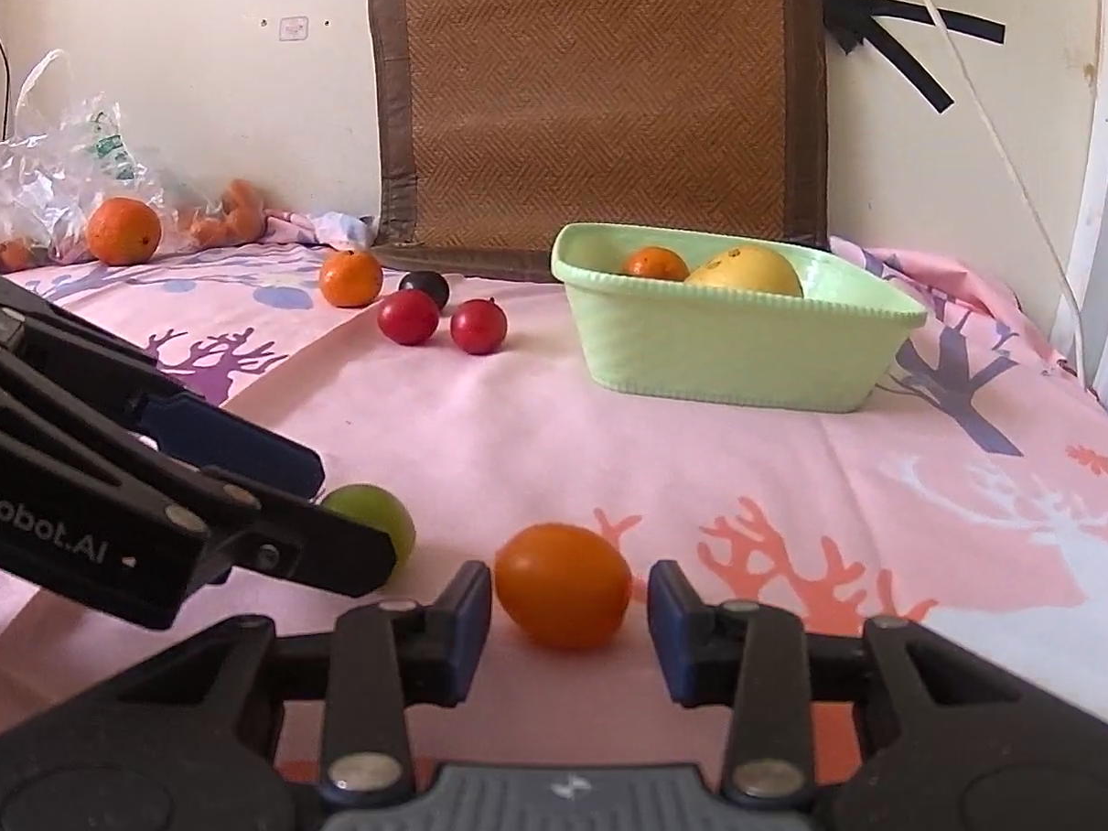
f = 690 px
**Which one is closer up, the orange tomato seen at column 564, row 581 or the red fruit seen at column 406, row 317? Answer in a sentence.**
Looking at the orange tomato seen at column 564, row 581 and the red fruit seen at column 406, row 317, the camera sits closer to the orange tomato.

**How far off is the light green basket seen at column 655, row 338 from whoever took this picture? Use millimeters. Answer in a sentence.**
As far as I can tell, the light green basket seen at column 655, row 338 is 281mm from the camera.

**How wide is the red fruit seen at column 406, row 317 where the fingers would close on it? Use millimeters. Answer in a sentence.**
Side to side, the width of the red fruit seen at column 406, row 317 is about 29mm.

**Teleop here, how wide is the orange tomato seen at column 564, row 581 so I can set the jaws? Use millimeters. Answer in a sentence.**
The span of the orange tomato seen at column 564, row 581 from edge to edge is 32mm.

